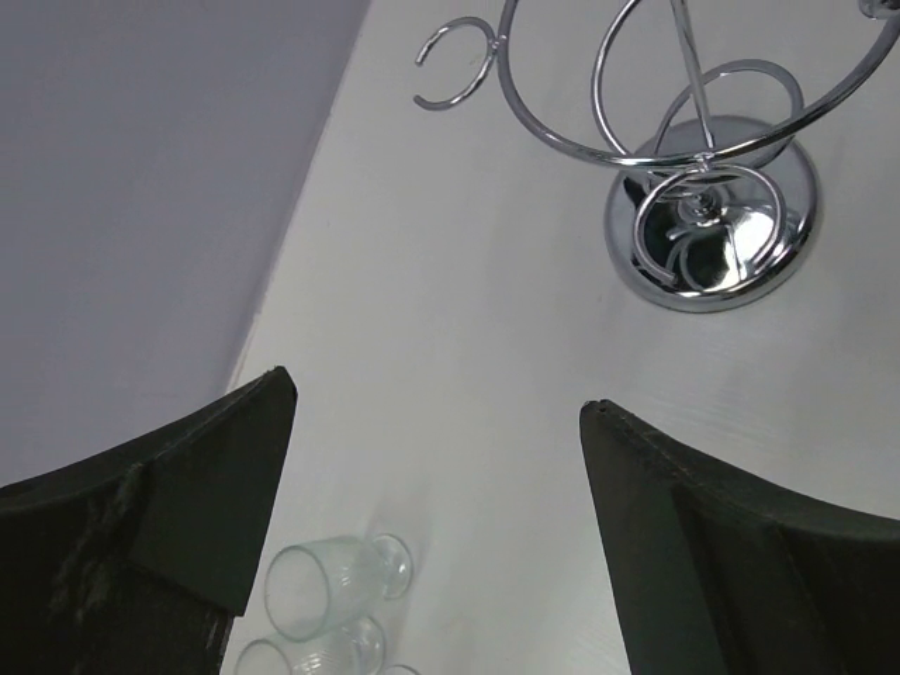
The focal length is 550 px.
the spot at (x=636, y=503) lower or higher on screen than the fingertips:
Lower.
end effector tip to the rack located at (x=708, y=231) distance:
32.6 cm.
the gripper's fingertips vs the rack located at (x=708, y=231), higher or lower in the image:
Lower.
